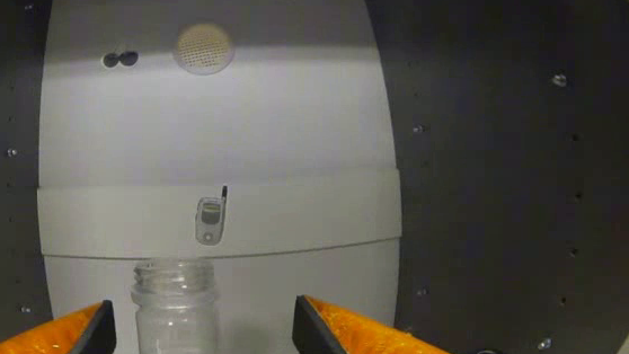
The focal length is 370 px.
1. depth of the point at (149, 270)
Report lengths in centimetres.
about 14.7 cm
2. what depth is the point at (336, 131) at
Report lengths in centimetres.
about 35.2 cm
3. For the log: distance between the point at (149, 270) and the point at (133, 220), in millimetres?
about 178 mm
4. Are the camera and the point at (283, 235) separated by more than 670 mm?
no
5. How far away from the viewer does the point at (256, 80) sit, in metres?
about 0.334 m
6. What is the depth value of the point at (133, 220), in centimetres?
about 30.0 cm
